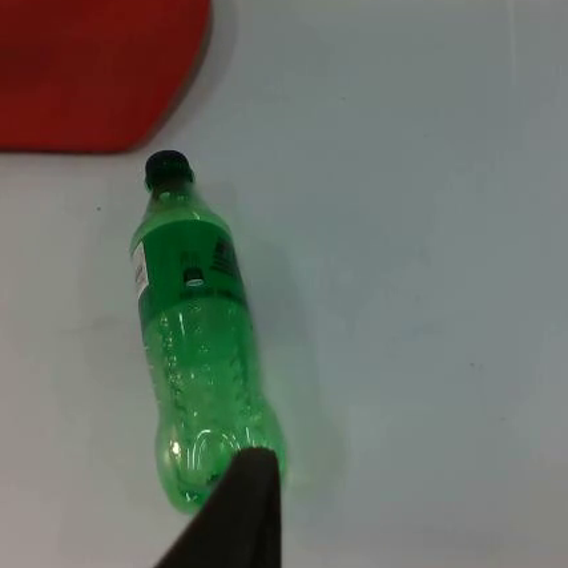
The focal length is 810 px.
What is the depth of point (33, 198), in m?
0.57
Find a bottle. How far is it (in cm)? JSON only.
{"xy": [214, 410], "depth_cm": 37.1}
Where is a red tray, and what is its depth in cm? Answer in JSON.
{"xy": [45, 53], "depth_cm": 67.5}
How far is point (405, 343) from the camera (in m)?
0.47
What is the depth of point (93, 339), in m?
0.49
